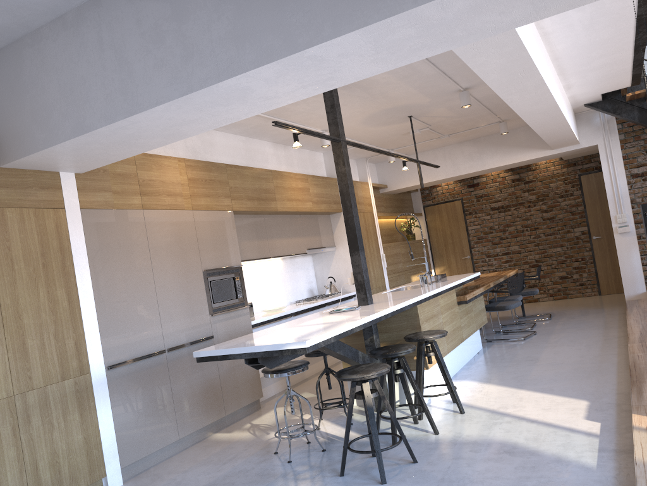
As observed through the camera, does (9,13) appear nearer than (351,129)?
Yes

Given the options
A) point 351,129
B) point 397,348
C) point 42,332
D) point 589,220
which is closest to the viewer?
point 42,332

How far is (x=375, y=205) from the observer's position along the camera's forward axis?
368 inches

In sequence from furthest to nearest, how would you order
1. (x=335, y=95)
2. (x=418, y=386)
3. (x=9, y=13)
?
(x=335, y=95)
(x=418, y=386)
(x=9, y=13)

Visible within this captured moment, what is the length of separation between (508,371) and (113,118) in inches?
166

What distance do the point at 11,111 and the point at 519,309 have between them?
8.40 m

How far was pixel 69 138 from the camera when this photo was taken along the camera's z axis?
10.6 ft

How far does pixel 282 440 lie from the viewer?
14.4 feet

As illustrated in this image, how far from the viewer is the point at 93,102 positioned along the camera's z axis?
312cm

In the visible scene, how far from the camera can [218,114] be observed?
321cm

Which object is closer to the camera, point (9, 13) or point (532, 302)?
point (9, 13)

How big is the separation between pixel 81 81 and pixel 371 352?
2.56 m

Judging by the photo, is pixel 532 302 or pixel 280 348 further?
pixel 532 302

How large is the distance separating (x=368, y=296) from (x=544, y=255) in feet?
21.1

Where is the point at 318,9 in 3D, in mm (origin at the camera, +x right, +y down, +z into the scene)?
(-21, -1051, 2433)

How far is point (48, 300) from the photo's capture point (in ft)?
12.2

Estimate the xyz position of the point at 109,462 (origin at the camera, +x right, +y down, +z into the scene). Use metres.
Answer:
(-1.49, 1.47, 3.91)

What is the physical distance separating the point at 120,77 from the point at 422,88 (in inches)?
132

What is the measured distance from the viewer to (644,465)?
2690 mm

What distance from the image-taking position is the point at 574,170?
32.0 feet

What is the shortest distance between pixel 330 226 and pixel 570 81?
3.48 m

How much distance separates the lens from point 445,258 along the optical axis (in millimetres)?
10907

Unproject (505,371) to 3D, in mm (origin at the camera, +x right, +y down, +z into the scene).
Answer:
(1761, 1159, 5413)
